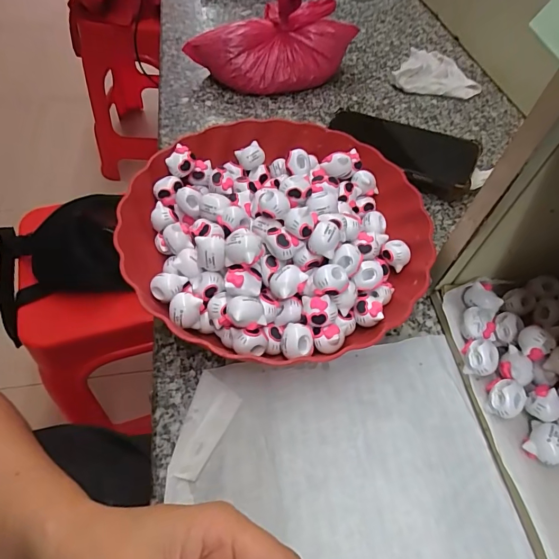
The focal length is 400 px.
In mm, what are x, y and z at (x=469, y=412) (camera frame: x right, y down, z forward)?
(137, 95, 291)

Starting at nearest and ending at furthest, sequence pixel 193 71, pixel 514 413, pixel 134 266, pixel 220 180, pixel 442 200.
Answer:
pixel 514 413 → pixel 134 266 → pixel 220 180 → pixel 442 200 → pixel 193 71

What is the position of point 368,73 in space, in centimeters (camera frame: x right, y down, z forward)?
(12.4, -28.7, 56.4)

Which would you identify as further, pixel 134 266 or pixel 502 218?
pixel 134 266

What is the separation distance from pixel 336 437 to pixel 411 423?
55 millimetres

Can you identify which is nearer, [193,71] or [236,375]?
[236,375]

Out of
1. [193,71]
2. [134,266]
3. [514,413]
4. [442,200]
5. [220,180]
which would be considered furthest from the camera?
[193,71]

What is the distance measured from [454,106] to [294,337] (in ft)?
1.400

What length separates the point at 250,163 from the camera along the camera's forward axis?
39.0 cm

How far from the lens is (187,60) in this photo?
1.776 ft

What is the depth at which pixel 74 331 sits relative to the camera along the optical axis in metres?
0.590

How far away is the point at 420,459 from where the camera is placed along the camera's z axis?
27.1 cm

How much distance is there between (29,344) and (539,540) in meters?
0.619

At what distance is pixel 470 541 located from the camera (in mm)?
243

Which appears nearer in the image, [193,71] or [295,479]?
[295,479]

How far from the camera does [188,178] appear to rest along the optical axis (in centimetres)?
36.2

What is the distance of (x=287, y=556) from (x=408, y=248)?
0.246 meters

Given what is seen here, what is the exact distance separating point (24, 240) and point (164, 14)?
1.355ft

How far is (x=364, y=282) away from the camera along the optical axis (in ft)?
0.998

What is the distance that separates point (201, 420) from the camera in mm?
271

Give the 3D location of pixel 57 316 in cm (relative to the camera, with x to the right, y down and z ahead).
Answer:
(-32.9, 5.5, 59.9)

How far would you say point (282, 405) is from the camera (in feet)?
0.922

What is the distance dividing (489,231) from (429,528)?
192mm
